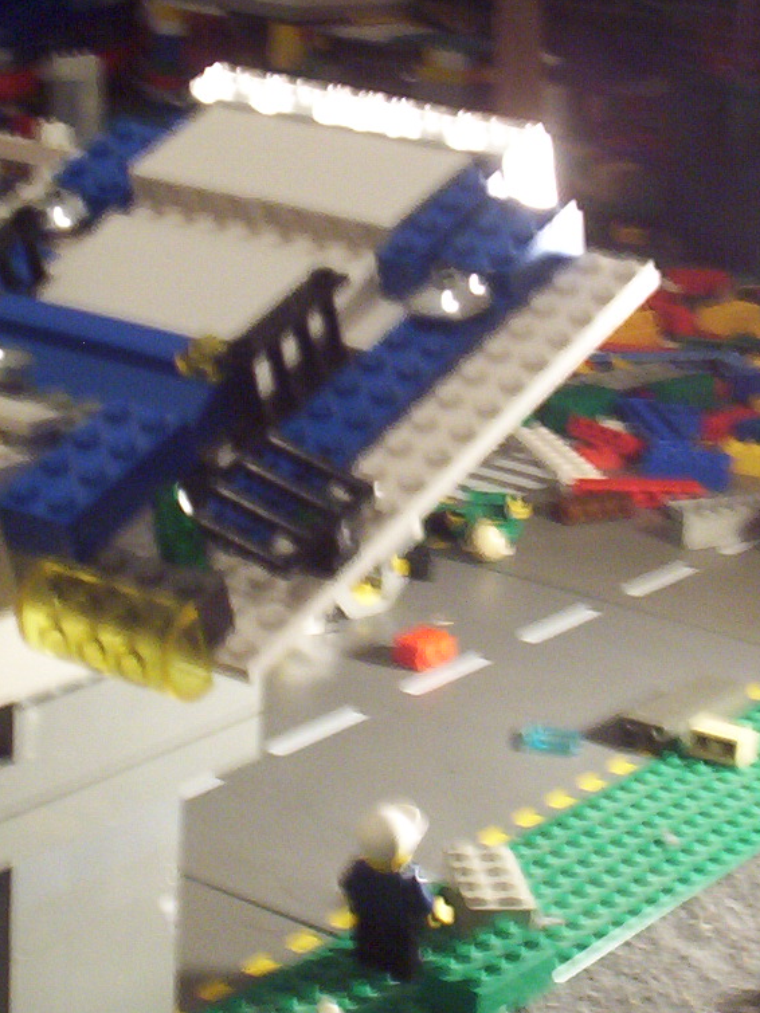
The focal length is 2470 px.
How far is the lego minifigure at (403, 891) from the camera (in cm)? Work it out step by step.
Edges: (370, 811), (416, 972)
Actual size: about 3.8 cm
Size in the image = sqrt((416 - 370)^2 + (972 - 811)^2) = 167 px
Distance = focal length * actual size / size in the image = 2470 * 3.8 / 167 = 56.2 cm
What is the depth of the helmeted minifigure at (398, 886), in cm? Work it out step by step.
Edges: (375, 807), (414, 975)
Actual size: about 3.9 cm
Size in the image = sqrt((414 - 375)^2 + (975 - 807)^2) = 172 px
Distance = focal length * actual size / size in the image = 2470 * 3.9 / 172 = 56.0 cm
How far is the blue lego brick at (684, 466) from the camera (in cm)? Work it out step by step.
Edges: (642, 453), (730, 474)
Actual size: about 3.5 cm
Size in the image = sqrt((730 - 642)^2 + (474 - 453)^2) = 90 px
Distance = focal length * actual size / size in the image = 2470 * 3.5 / 90 = 96.1 cm
